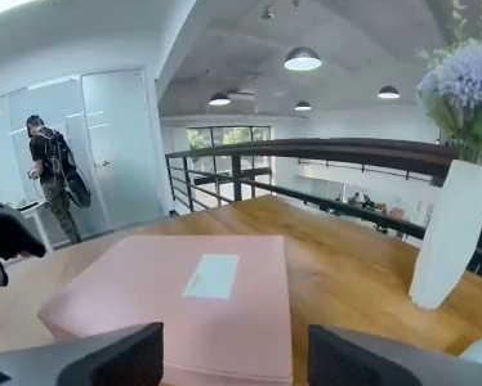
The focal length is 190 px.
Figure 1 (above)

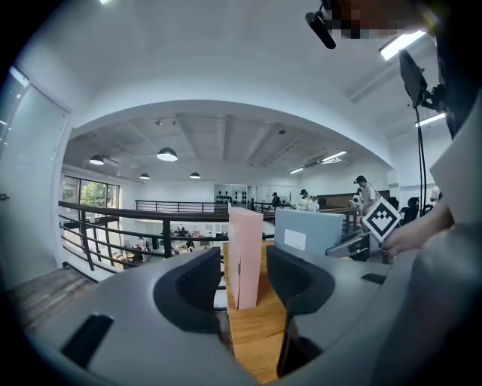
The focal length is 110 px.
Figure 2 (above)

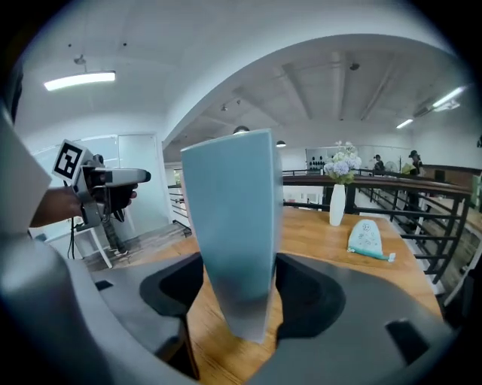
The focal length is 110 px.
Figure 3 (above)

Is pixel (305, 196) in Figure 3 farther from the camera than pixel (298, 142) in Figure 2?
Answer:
Yes.
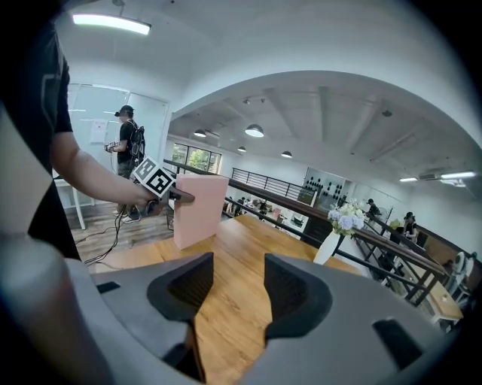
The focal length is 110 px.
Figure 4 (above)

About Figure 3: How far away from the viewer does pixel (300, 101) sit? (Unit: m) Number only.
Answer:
3.17
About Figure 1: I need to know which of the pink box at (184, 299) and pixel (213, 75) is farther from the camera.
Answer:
pixel (213, 75)
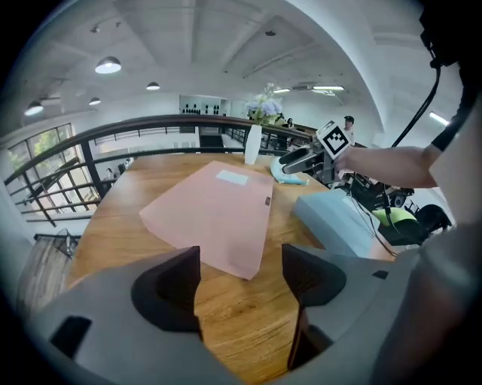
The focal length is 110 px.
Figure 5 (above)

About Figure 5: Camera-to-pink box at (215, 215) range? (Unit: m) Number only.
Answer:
0.21
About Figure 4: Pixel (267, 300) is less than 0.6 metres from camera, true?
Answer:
Yes.
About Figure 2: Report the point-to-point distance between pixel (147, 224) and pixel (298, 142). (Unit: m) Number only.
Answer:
9.45
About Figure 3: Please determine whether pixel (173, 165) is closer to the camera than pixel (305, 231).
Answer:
No.
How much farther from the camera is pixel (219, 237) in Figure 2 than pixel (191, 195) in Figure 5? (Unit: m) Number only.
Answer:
0.75
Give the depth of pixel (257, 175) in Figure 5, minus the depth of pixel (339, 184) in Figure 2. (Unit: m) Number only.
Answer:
-4.09
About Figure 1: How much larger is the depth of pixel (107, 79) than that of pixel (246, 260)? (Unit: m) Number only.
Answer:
2.06
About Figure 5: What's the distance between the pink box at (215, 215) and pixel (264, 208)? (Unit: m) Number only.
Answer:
0.11
